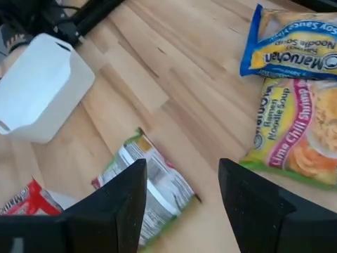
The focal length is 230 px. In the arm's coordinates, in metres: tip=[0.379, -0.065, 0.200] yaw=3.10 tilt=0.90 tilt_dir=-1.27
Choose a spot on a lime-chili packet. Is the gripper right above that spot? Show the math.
Lime-chili packet: pixel (309, 133)
Spot straight below the gripper: (237, 214)
Offset right in the image ≈ 0.093 m
Offset up in the image ≈ 0.077 m
Image right, in the arm's axes = (cos(yaw), sin(yaw)) = (cos(3.10), sin(3.10)) = (-0.999, 0.042)
Image up, in the arm's axes = (-sin(yaw), cos(yaw)) = (-0.042, -0.999)
Move = offset right * image right + offset up * image up = 0.093 * (-0.999, 0.042) + 0.077 * (-0.042, -0.999) = (-0.096, -0.073) m
Target = tip + move = (0.379, -0.065) + (-0.096, -0.073) = (0.283, -0.138) m
Distance to move = sqrt((-0.096)^2 + (-0.073)^2) = 0.121 m
Lined up (within 0.02 m)? 0.121 >= 0.02, so no
